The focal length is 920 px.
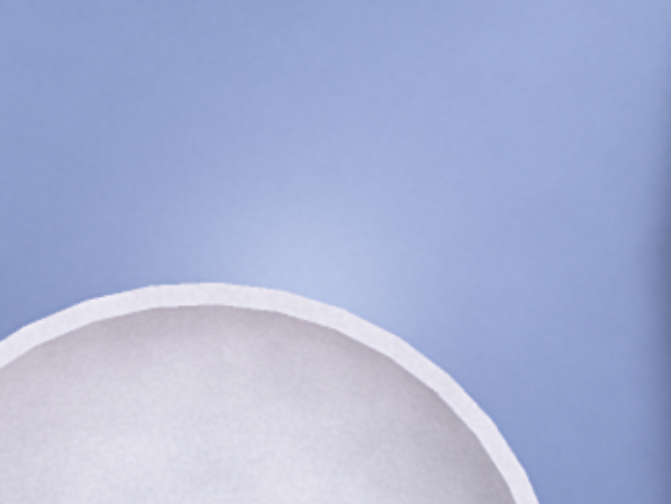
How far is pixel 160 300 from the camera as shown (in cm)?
12.9

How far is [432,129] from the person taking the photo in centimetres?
15.9

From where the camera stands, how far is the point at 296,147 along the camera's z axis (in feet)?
0.52

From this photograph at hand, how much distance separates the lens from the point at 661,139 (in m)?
0.16

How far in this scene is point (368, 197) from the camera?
0.16 metres

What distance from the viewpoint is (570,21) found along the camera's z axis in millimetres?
159

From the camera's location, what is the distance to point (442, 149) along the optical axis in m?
0.16

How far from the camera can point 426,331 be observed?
0.16m
